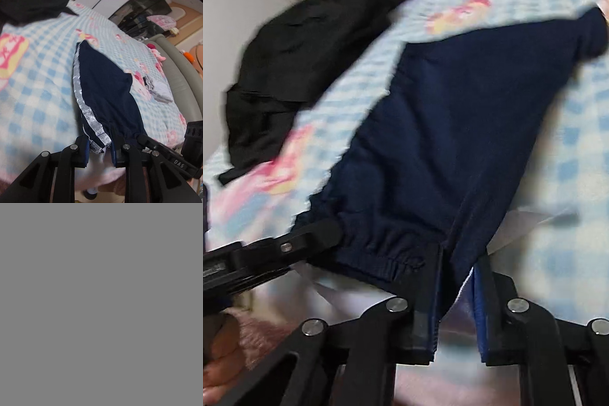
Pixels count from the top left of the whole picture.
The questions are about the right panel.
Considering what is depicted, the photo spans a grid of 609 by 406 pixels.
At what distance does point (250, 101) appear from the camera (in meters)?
0.54

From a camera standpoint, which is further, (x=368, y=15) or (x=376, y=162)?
(x=368, y=15)

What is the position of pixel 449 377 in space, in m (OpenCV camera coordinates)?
(0.020, 0.098, 0.130)

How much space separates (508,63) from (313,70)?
1.248 ft

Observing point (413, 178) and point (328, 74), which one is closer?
point (413, 178)

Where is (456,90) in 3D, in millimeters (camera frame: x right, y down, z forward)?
(34, -79, 180)

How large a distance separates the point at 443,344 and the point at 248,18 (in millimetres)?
2734

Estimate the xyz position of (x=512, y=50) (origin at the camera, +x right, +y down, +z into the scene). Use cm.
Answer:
(7.9, -11.9, 17.7)

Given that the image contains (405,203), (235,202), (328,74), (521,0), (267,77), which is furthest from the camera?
(267,77)

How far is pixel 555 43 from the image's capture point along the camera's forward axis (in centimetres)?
16.5

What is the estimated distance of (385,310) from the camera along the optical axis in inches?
3.18

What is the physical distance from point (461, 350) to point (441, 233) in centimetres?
6.5

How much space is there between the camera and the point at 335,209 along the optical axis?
7.00 inches

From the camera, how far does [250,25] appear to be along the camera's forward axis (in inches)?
69.46

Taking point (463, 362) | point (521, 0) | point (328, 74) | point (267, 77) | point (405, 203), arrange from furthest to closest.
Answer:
point (267, 77) → point (328, 74) → point (521, 0) → point (405, 203) → point (463, 362)

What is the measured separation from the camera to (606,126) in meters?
0.12

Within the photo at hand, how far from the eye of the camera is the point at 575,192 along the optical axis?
12.3 centimetres

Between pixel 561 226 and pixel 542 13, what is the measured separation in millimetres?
250

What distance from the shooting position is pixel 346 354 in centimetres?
6.9

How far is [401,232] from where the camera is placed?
0.15 meters

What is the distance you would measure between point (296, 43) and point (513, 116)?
54.9 centimetres

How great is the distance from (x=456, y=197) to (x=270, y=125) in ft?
1.73

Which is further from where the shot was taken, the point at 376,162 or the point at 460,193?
the point at 376,162
